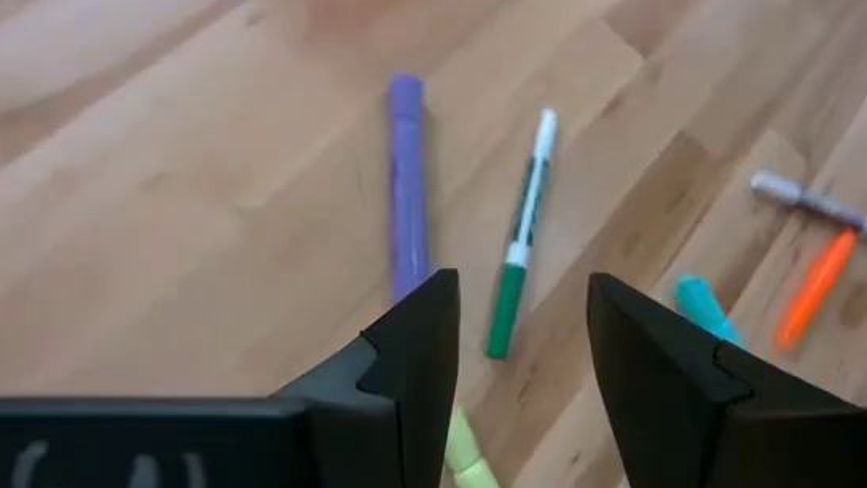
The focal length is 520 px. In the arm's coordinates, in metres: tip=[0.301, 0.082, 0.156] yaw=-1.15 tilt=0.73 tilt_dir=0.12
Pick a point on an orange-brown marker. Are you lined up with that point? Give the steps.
Orange-brown marker: pixel (824, 273)
Spot straight below the gripper: (428, 351)
Gap right in the picture ≈ 0.235 m
Gap up in the picture ≈ 0.046 m
Picture right, in the arm's axes = (cos(yaw), sin(yaw)) = (cos(-1.15), sin(-1.15)) = (0.408, -0.913)
Picture up, in the arm's axes = (-sin(yaw), cos(yaw)) = (0.913, 0.408)
Move = gap right × picture right + gap up × picture up = 0.235 × (0.408, -0.913) + 0.046 × (0.913, 0.408) = (0.138, -0.196) m
Goal = tip + move = (0.301, 0.082) + (0.138, -0.196) = (0.439, -0.114) m
Distance to move = √(0.138² + (-0.196)²) = 0.240 m
Lined up (within 0.02 m)? 0.240 ≥ 0.02, so no
